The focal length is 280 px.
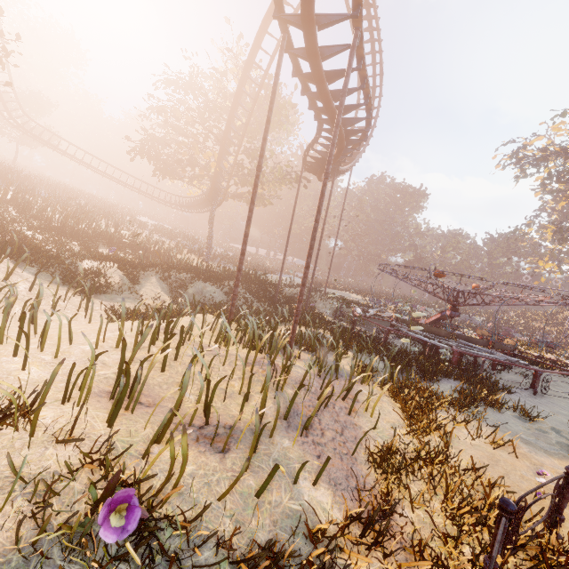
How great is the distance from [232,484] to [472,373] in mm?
11405

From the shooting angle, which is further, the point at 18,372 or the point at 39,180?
the point at 39,180

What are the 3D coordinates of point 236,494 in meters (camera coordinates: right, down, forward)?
(-0.59, 2.55, 3.46)

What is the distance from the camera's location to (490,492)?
14.5ft

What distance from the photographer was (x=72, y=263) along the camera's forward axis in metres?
12.1

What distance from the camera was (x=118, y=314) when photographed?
10031mm

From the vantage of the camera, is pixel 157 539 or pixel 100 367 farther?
pixel 100 367

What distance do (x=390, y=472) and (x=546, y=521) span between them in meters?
2.01

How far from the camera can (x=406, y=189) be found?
68.5 meters

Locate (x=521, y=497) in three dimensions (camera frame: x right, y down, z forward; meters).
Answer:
(2.75, 2.47, 3.30)

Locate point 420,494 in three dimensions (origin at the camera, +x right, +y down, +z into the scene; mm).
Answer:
(2150, 3334, 4512)

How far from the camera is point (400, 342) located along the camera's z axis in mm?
15594

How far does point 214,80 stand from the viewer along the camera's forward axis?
105 ft

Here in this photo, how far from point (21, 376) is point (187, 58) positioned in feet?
92.1

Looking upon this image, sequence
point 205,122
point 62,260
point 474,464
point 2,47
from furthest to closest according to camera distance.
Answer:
1. point 205,122
2. point 2,47
3. point 62,260
4. point 474,464

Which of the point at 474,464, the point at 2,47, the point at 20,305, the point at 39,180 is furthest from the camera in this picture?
the point at 39,180

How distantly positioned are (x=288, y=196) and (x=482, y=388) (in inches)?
2534

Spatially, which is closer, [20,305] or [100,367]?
[100,367]

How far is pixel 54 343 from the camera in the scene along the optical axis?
5828mm

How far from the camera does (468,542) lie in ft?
11.9

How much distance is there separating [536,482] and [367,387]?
398cm

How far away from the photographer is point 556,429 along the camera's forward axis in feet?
26.5

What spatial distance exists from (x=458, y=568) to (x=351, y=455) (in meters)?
1.98
